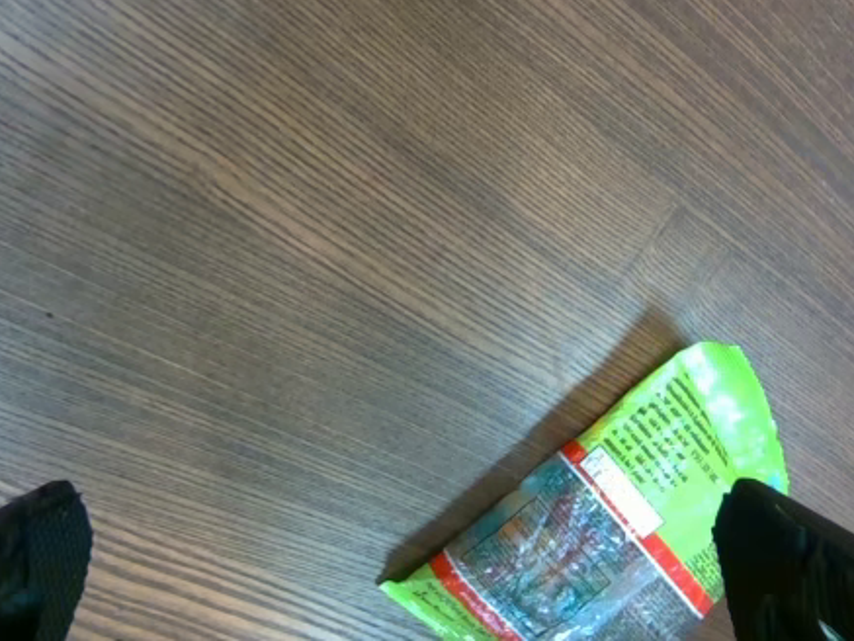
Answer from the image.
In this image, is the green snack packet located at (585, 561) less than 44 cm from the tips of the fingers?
Yes.

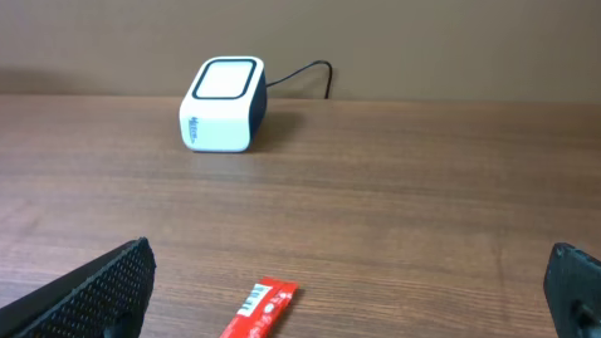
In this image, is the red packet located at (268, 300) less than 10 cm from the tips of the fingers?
No.

